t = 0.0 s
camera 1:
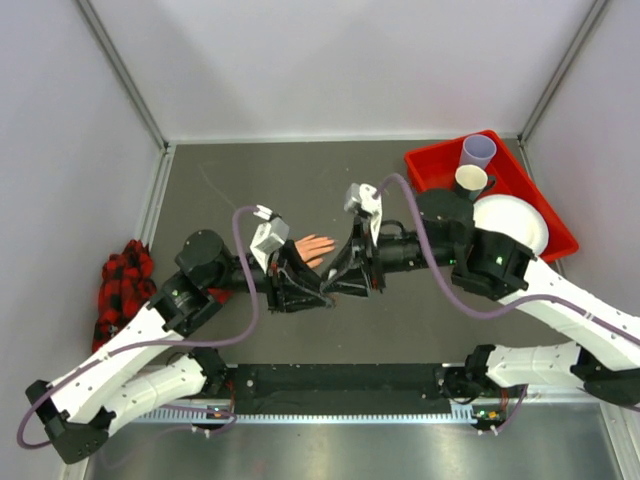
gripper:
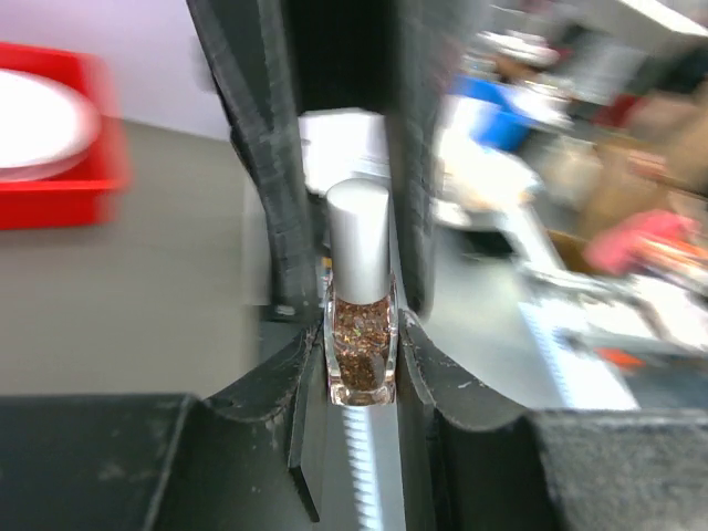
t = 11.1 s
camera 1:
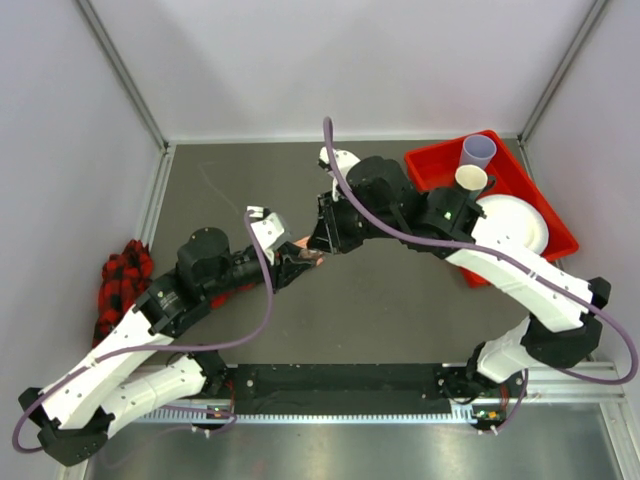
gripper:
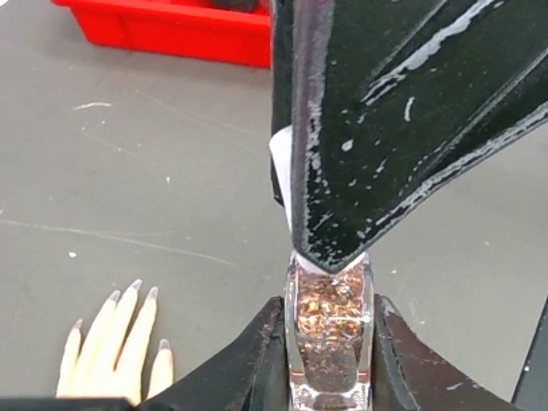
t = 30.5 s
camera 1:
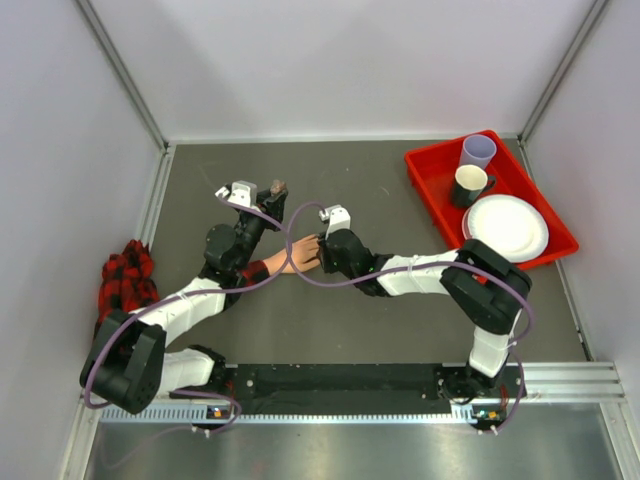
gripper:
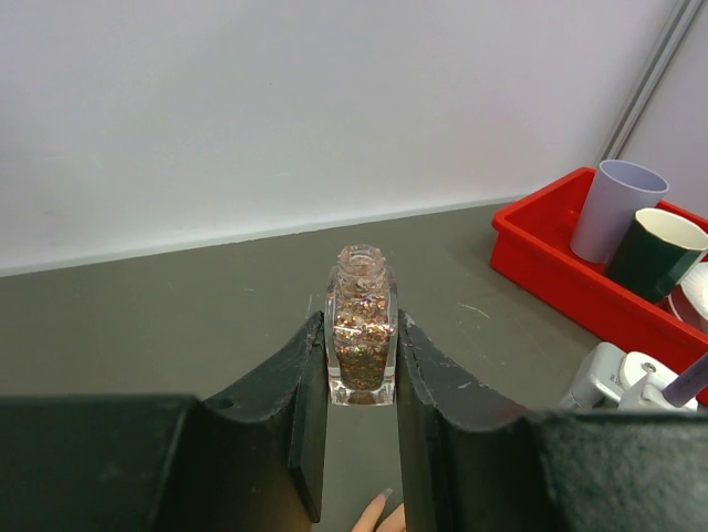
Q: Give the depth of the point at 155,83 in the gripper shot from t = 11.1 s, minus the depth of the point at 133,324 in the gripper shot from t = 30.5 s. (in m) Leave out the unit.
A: 0.173
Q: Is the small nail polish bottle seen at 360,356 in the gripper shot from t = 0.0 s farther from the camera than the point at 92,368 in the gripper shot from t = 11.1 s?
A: No
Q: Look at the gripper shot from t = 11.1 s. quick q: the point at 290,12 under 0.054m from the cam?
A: No
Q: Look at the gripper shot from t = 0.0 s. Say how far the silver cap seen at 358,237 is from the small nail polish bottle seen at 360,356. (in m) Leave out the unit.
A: 0.034
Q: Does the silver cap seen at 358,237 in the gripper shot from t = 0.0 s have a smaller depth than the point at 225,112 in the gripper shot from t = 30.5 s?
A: Yes
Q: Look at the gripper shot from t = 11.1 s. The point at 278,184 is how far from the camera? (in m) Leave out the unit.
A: 0.123
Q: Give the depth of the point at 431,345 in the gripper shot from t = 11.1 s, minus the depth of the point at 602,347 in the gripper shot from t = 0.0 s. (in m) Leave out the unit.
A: -0.287
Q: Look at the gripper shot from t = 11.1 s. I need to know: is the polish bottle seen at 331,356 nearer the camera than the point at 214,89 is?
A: Yes
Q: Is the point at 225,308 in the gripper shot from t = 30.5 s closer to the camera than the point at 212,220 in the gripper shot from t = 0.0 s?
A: Yes
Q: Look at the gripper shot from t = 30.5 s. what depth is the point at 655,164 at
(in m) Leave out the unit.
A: 0.769
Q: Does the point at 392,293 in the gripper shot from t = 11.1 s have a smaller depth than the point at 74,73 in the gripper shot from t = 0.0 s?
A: Yes
